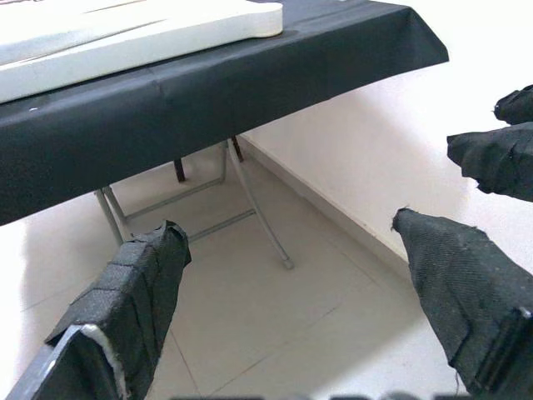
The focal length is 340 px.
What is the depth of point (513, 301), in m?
0.061
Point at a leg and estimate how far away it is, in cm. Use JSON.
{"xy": [289, 264], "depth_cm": 108.0}
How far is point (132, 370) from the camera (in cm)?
6.8
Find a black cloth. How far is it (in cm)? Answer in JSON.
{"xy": [80, 137], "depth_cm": 41.3}
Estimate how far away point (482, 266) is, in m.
0.068
